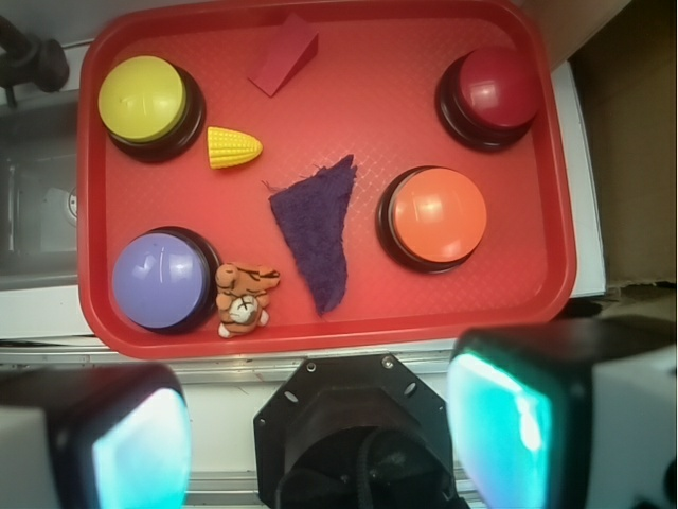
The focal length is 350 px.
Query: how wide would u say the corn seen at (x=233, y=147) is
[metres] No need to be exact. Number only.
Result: 0.03
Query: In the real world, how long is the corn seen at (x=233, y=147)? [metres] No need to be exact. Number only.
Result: 0.04
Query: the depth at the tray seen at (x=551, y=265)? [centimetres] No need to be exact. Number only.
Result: 29
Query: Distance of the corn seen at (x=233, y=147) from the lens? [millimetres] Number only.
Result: 267
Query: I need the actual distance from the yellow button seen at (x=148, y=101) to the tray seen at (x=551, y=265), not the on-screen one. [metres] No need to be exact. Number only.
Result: 0.36
